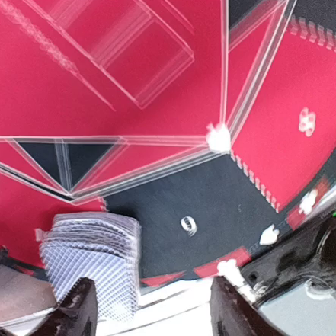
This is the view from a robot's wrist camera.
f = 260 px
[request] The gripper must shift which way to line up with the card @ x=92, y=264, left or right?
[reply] left
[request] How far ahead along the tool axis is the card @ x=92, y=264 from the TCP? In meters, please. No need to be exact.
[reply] 0.05
